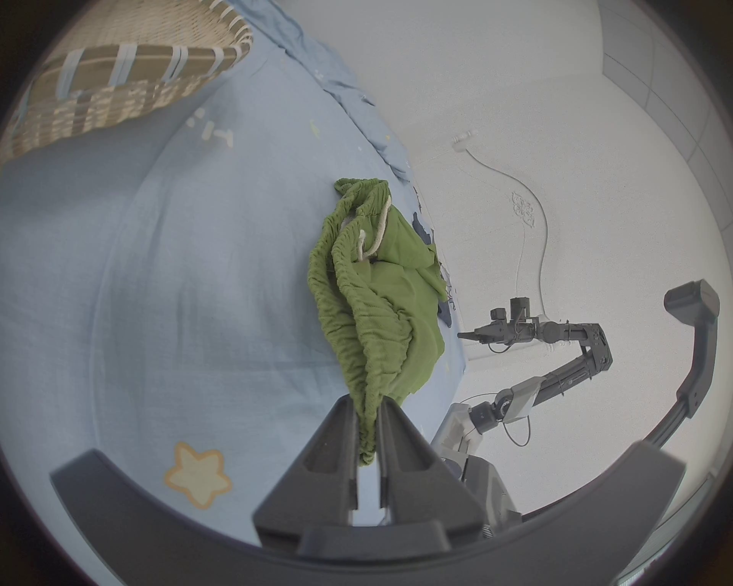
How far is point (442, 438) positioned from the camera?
1.155 ft

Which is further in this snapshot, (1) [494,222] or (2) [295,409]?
(1) [494,222]

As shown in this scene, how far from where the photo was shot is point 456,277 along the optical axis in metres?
0.99

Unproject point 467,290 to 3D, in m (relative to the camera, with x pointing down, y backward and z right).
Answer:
(-0.013, -0.953, 0.521)

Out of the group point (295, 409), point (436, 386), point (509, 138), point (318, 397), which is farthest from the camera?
point (509, 138)

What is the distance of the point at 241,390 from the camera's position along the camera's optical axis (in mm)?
100

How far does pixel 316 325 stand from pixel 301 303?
0.95 inches

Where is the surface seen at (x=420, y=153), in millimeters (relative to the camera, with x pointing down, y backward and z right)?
(-1017, -1235, 396)

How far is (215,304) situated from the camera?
10.3cm

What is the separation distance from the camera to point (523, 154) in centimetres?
84.2

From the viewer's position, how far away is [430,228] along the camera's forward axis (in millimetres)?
1039

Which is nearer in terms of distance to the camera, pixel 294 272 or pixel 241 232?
pixel 241 232

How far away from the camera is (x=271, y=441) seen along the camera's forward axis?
4.01 inches

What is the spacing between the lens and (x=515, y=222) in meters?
0.85

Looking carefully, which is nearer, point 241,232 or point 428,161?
point 241,232

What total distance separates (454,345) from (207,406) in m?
0.82

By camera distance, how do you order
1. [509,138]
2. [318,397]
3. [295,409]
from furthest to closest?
[509,138]
[318,397]
[295,409]

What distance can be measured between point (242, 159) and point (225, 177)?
0.112 ft

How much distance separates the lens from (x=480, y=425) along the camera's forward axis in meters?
0.44

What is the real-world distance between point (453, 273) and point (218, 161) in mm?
1063

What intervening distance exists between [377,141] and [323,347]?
781mm

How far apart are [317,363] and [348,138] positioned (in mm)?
515

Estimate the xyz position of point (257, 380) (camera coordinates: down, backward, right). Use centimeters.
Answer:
(5.6, -11.2, -7.0)
